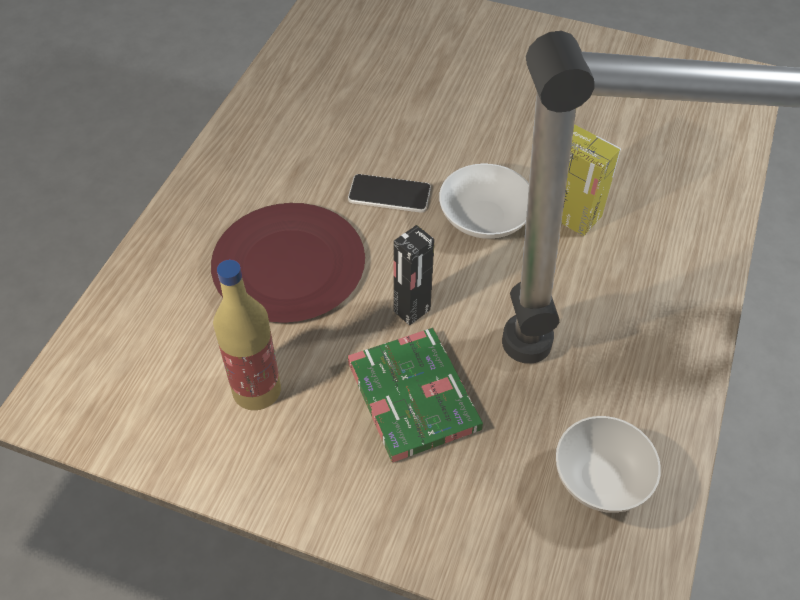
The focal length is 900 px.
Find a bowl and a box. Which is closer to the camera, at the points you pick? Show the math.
Bowl: at (607, 464), depth ≈ 133.2 cm
Box: at (588, 180), depth ≈ 150.1 cm
Comparison: 133.2 < 150.1
Closer: bowl
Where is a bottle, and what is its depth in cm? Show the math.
Pixel: (245, 342)
Edges: (218, 341), (269, 328)
Size in pixels = √((269 − 218)² + (341 − 328)²) = 53 px
Actual size ≈ 7.2 cm
Distance = focal length × actual size / size in pixels = 900 × 7.2 / 53 = 122.3 cm
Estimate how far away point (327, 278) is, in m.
1.534
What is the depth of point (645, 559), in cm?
125.0
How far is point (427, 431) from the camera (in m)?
1.341
